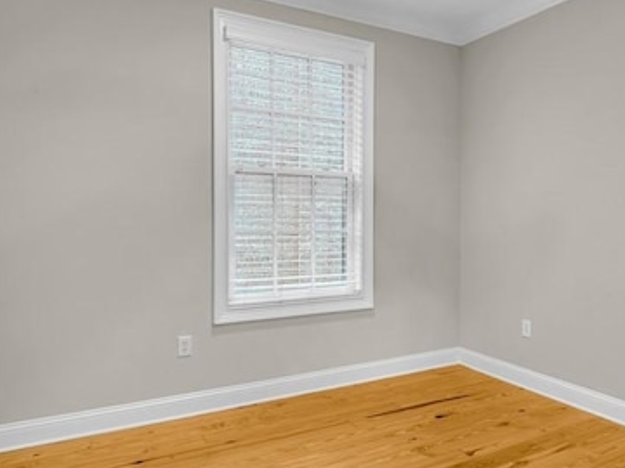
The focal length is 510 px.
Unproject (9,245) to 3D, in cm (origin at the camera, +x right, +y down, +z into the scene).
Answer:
(-151, 5, 292)

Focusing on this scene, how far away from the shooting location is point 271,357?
11.5ft

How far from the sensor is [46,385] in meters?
3.00

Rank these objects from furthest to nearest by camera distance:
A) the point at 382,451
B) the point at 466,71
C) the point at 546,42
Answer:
1. the point at 466,71
2. the point at 546,42
3. the point at 382,451

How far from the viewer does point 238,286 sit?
3421mm

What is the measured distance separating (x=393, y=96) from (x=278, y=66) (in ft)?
2.95

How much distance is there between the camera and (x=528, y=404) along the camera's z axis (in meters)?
3.16

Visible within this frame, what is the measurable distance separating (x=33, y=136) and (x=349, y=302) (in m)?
2.13

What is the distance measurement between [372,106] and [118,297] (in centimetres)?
207

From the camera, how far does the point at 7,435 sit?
2938 millimetres

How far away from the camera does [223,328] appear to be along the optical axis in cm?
338

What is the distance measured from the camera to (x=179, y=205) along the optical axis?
3243mm

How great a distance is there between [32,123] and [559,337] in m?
3.31

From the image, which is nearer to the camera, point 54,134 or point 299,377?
point 54,134

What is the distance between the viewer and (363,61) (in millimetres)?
3696

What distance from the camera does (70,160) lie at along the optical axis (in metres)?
3.01

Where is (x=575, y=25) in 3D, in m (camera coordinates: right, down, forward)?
(1.68, -1.34, 3.02)

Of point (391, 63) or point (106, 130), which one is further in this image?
point (391, 63)

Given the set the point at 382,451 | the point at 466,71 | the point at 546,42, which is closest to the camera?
the point at 382,451

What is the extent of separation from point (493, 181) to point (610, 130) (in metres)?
1.02

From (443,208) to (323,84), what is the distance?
1.36 m

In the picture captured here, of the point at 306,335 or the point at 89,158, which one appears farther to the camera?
the point at 306,335

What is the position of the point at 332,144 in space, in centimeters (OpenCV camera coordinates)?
(16, -64, 368)
